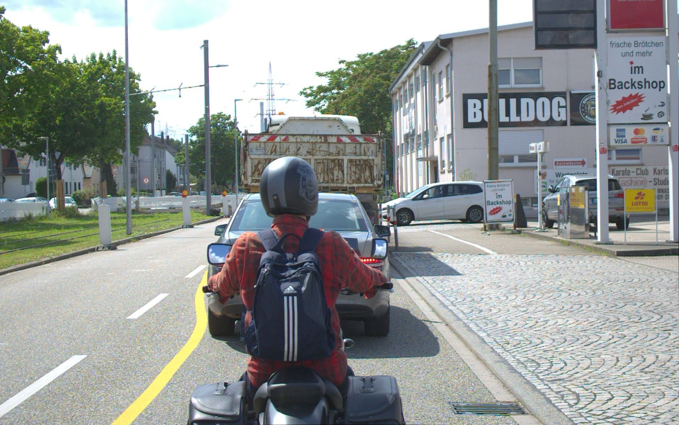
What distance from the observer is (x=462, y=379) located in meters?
9.85

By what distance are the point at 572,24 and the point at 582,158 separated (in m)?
24.8

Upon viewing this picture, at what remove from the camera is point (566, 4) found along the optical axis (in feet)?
83.7

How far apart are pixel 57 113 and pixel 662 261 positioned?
54805 mm

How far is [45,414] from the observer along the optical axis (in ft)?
27.0

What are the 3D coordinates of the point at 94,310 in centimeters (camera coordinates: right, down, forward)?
(-303, 127, 1514)

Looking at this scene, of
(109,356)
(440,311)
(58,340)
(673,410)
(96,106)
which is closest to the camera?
(673,410)

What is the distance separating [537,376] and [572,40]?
16774mm

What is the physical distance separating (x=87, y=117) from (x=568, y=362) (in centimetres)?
6553

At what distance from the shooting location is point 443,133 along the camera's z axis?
195 ft

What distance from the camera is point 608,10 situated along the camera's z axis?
83.3 ft

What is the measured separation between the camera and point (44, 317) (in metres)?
14.6

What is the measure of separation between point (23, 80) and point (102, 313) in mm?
46834

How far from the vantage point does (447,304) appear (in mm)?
15636

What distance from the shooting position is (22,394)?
908 centimetres

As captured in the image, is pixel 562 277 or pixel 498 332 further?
pixel 562 277

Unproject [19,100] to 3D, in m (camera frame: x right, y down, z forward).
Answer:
(-15.15, -5.11, 57.87)

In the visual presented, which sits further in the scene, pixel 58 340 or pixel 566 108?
pixel 566 108

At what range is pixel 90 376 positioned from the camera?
9.94 m

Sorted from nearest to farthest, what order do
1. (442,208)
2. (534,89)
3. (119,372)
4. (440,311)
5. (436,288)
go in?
(119,372) → (440,311) → (436,288) → (442,208) → (534,89)

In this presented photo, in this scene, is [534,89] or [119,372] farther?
[534,89]

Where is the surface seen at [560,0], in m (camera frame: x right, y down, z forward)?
(4.68, -4.32, 25.42)

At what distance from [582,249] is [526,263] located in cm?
364
